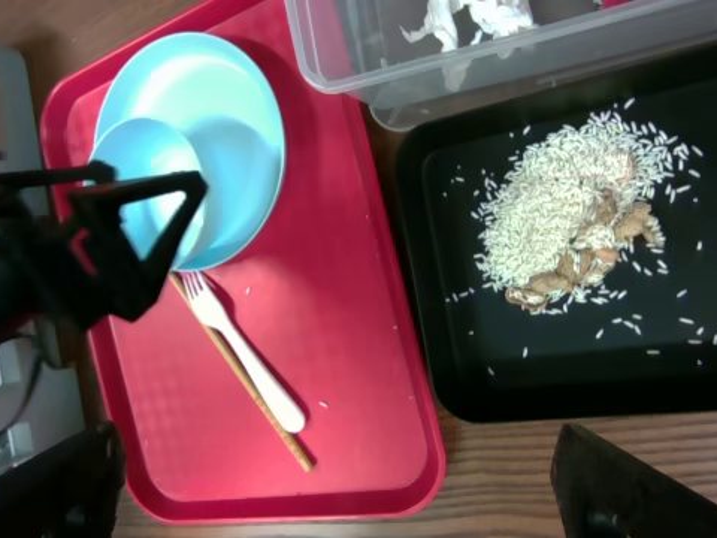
Q: between the point at (356, 413) and the point at (699, 461) which is further from camera
A: point at (356, 413)
Q: Need to know the nearer one: the point at (179, 301) or the point at (136, 295).
A: point at (136, 295)
Q: At what distance from the camera does the point at (520, 224) appear? (Unit: cm)
A: 31.4
Q: Of the point at (714, 326) and the point at (265, 117), which sits deeper in the scene?
A: point at (265, 117)
Q: Now find how far the point at (179, 301) is from the point at (136, 295). (Unit: cm)
A: 18.4
